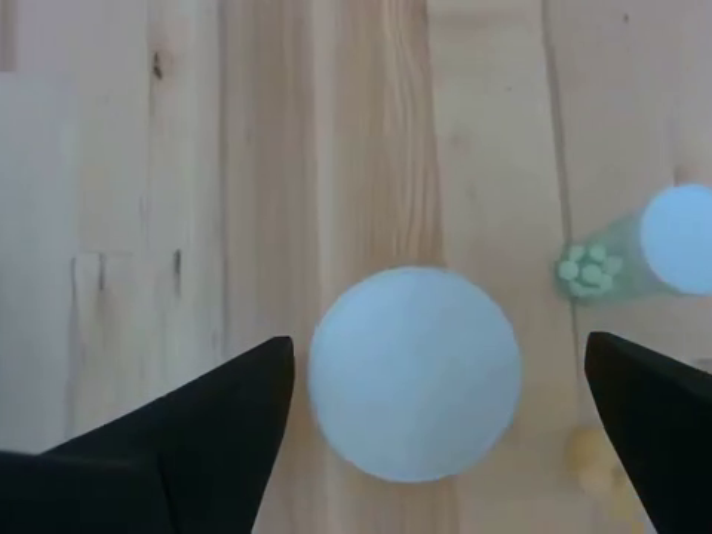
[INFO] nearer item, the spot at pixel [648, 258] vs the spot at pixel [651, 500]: spot at pixel [651, 500]
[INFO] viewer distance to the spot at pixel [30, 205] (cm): 18
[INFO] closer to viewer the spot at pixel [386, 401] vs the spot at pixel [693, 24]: spot at pixel [386, 401]
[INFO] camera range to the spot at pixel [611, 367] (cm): 9
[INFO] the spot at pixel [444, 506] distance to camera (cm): 16
